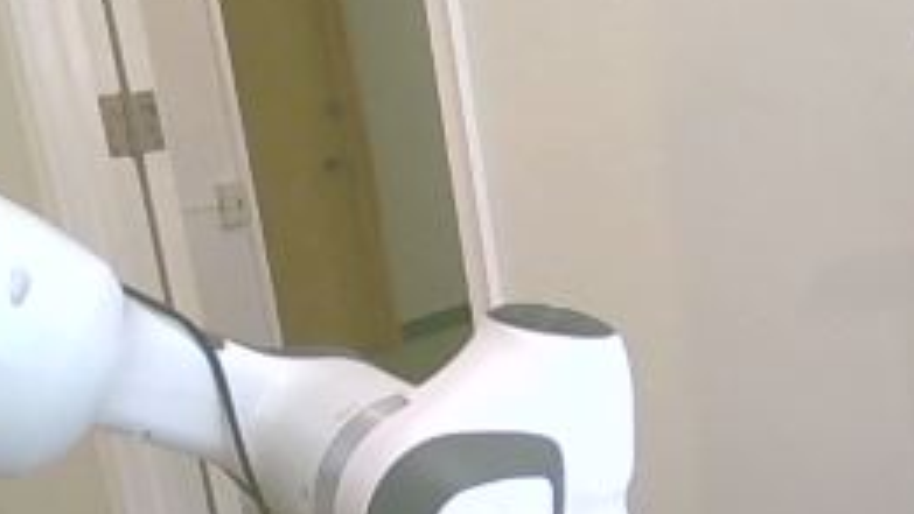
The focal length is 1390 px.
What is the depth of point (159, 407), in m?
0.66
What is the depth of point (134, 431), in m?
0.66
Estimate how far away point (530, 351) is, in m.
0.68
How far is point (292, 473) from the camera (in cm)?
69.2
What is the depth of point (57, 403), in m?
0.51
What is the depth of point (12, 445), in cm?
50.9
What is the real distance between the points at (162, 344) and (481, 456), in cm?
15.9
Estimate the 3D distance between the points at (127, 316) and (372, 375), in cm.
18.7
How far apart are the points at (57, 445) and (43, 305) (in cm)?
5.9
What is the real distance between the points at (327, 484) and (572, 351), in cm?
13.5
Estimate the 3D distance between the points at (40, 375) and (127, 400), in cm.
14.9
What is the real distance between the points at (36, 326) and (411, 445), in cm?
19.4
